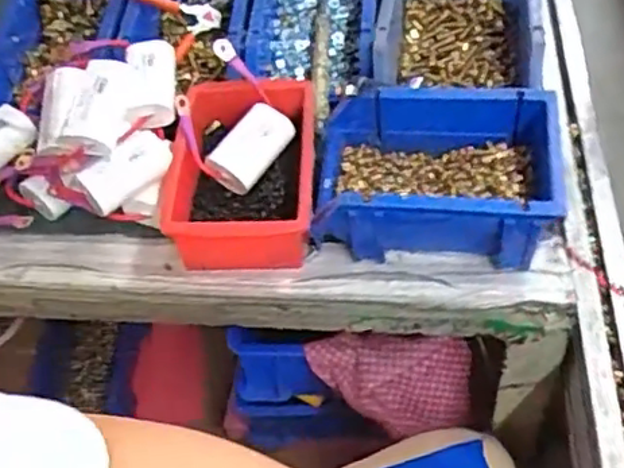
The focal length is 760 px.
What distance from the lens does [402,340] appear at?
62.2 centimetres

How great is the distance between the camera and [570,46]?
70.1 cm

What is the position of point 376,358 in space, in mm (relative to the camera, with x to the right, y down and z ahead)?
(52, 100, 624)

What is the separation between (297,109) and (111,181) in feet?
0.483

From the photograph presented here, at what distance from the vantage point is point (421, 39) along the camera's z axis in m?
0.632

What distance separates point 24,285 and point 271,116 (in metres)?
0.209

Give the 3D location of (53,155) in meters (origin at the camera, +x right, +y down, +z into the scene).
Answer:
(-0.187, -0.057, 0.547)

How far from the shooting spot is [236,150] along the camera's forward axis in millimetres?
547

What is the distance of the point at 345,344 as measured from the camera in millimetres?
649

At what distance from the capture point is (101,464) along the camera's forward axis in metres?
0.343

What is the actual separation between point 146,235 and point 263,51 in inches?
7.11

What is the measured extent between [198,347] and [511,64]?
1.644ft

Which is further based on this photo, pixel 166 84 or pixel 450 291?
pixel 166 84

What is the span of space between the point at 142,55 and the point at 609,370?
39.4 cm

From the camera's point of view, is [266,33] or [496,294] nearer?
[496,294]

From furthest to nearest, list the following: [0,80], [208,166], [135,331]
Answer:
[135,331] → [0,80] → [208,166]

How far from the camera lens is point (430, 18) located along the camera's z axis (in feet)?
2.094

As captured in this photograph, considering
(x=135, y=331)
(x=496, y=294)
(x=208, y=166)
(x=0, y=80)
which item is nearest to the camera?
(x=496, y=294)

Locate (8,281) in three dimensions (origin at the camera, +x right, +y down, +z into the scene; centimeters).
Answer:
(-21.2, 3.3, 53.8)

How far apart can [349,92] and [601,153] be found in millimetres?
265

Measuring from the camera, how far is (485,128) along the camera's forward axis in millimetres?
527

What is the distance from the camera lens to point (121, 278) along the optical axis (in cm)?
53.1

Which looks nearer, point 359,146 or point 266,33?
point 359,146
